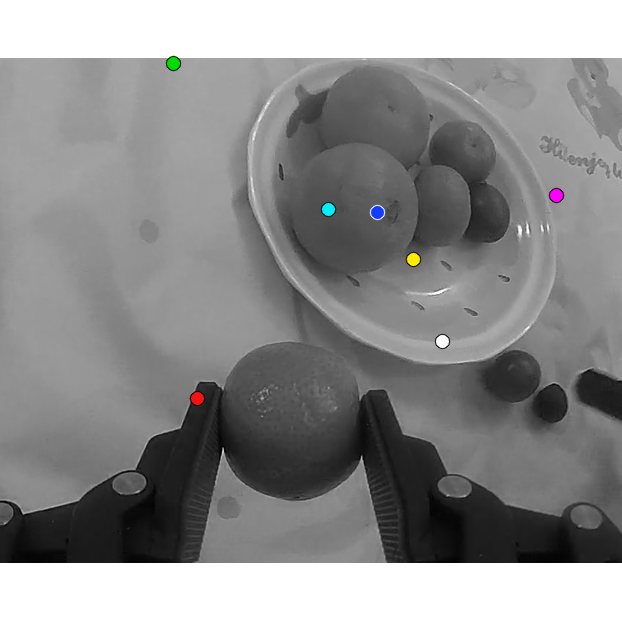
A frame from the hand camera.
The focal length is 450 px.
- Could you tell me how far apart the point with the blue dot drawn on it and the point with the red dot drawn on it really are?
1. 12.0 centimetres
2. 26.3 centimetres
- 1
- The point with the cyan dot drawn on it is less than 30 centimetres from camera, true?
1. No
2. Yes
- 2
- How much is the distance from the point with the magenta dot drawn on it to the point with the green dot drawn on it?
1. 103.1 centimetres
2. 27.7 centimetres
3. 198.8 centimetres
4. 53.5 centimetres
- 2
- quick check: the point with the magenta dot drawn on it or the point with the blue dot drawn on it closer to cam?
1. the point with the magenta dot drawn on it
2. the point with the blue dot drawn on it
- 2
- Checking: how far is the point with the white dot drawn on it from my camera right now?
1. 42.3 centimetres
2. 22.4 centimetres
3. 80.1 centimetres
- 2
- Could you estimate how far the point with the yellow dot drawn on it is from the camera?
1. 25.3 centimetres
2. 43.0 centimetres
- 1
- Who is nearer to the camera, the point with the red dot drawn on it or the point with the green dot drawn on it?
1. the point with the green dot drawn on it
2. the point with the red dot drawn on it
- 2
